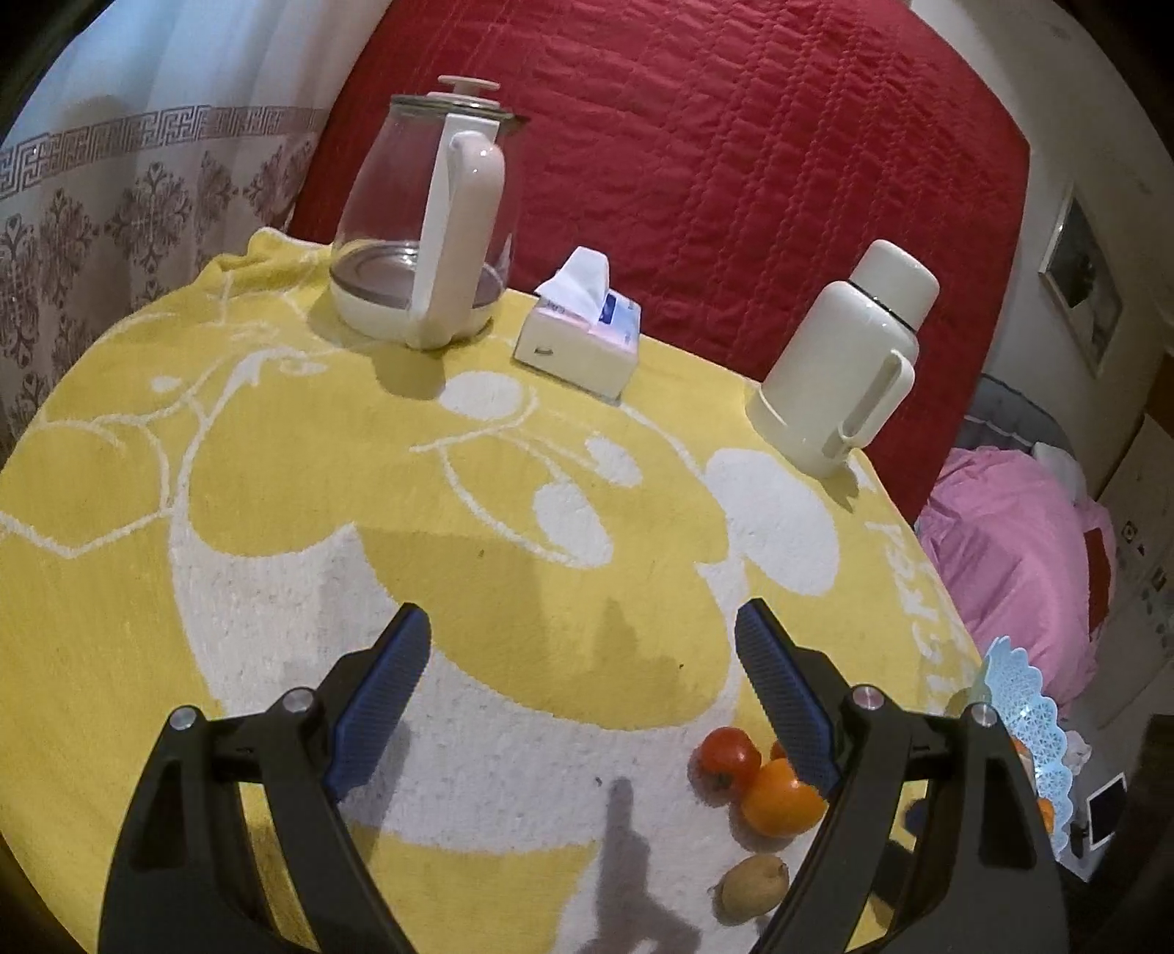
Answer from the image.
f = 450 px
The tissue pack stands 4.8 cm high.
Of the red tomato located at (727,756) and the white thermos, the white thermos is taller.
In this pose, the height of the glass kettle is 17.8 cm.
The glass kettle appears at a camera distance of 24.6 cm.
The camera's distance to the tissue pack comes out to 34.3 cm.
